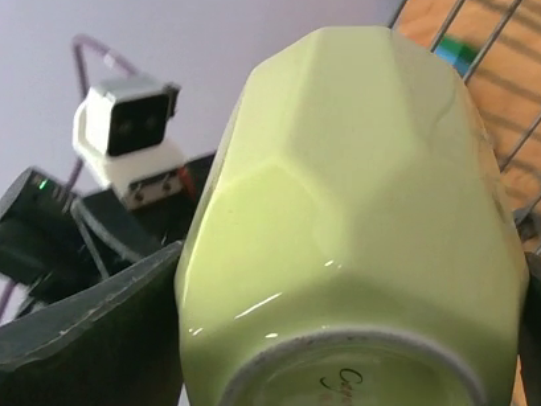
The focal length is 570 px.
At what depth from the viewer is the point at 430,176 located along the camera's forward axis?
106 millimetres

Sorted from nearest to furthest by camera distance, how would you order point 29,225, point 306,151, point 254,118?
point 306,151
point 254,118
point 29,225

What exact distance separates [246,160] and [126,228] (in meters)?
0.211

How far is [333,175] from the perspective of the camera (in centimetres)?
10.6

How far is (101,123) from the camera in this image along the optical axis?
359mm

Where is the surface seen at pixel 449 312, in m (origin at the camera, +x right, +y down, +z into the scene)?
(0.030, 0.018, 0.092)

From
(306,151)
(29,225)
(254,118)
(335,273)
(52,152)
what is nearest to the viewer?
(335,273)

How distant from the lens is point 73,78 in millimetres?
847

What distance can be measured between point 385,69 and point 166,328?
7.7 centimetres

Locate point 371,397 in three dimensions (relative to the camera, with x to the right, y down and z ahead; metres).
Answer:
(0.019, 0.036, 0.103)

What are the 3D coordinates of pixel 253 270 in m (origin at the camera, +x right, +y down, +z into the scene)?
(-0.002, 0.012, 0.101)

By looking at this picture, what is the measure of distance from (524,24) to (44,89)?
638 millimetres

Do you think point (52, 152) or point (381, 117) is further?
point (52, 152)

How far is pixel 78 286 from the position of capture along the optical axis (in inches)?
16.65

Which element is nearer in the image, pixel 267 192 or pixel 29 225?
pixel 267 192

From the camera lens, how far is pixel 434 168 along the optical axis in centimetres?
10.7

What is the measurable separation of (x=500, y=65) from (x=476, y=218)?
0.587 metres

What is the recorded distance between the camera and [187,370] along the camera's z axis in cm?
10.6

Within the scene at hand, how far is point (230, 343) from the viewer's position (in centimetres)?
9.9

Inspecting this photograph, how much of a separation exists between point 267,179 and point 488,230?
1.72 inches

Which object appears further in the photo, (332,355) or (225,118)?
(225,118)

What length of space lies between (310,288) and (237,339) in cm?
1.6

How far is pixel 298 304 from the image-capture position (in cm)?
9.3
